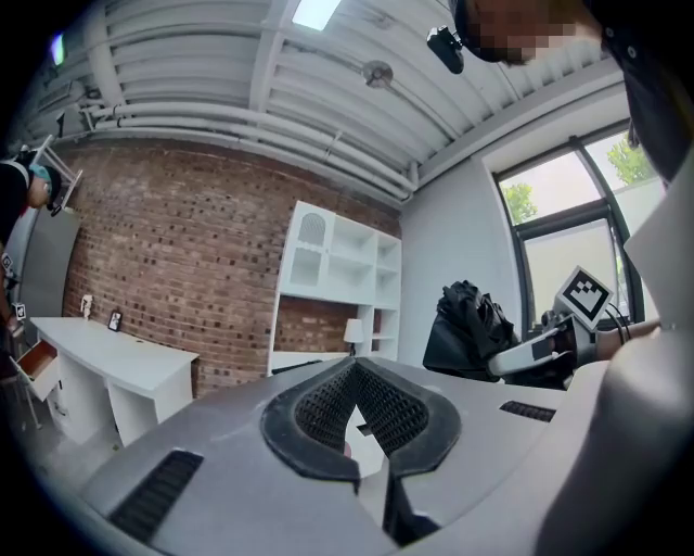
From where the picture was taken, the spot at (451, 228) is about 1.37 m away.
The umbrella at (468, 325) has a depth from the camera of 0.19 m.
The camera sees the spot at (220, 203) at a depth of 1.07 m.
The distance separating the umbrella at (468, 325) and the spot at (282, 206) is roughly 1.53 m.
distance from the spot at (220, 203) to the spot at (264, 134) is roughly 0.69 m
